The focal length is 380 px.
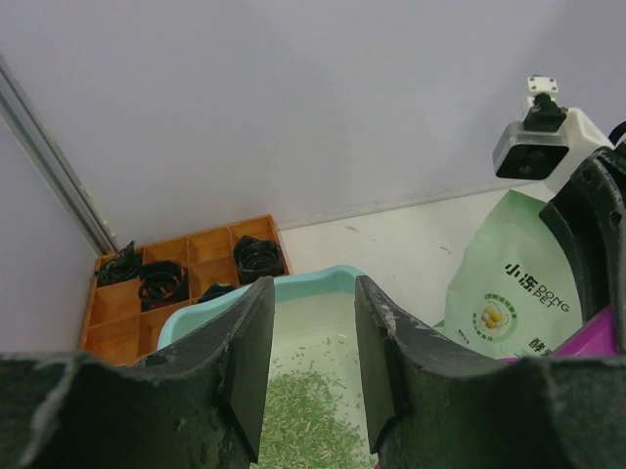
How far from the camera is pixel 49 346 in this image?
21.52 inches

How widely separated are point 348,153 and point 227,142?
22.5cm

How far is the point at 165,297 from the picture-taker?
0.628 m

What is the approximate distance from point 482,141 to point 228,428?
803 mm

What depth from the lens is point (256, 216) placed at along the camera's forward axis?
0.787 metres

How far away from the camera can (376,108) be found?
675 mm

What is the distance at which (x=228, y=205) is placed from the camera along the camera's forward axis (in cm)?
75.7

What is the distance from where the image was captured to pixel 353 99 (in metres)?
0.655

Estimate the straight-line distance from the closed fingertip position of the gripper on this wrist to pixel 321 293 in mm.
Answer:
416

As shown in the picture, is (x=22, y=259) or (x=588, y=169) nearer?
(x=588, y=169)

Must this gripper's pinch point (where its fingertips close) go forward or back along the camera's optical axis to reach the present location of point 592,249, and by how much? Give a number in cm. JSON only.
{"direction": "forward", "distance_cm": 9.9}

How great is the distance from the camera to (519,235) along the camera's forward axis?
14.73 inches

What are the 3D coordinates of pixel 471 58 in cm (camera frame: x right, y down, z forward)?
(25.9, -29.9, 64.2)

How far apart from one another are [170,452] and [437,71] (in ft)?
2.321

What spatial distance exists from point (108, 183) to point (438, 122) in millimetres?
614

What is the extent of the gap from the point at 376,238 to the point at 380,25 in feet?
1.251

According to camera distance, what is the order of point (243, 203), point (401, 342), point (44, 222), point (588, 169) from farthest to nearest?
point (243, 203) → point (44, 222) → point (588, 169) → point (401, 342)

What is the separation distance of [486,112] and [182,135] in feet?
1.831

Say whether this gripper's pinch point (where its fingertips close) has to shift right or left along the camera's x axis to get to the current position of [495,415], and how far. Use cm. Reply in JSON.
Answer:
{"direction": "right", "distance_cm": 2.1}

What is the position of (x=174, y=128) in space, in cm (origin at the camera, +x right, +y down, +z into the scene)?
(-24.0, -17.5, 63.2)

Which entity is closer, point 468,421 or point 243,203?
point 468,421

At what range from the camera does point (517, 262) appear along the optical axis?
14.71 inches

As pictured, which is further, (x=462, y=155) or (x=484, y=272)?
(x=462, y=155)

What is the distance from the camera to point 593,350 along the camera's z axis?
0.200 metres

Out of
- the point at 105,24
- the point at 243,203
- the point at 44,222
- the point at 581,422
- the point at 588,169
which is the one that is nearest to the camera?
the point at 581,422

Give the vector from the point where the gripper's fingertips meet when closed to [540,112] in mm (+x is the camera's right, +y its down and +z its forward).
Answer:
(155, -103, 111)

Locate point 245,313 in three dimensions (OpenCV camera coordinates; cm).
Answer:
(-2.0, 2.1, 10.3)
